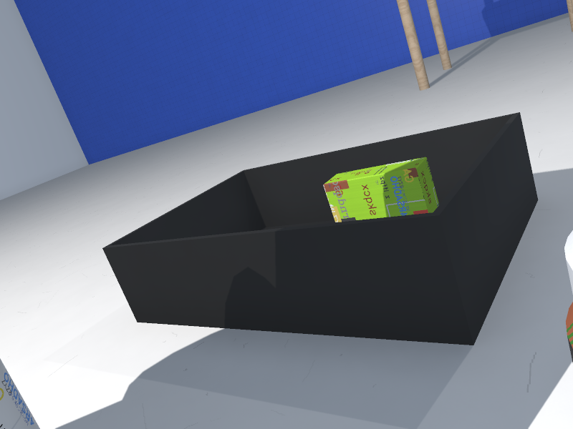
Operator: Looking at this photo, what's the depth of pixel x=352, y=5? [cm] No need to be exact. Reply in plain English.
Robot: About 264cm.
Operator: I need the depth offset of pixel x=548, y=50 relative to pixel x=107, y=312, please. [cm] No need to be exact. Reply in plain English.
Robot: Just about 76cm.
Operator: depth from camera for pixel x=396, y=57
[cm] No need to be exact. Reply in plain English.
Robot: Its depth is about 265cm.
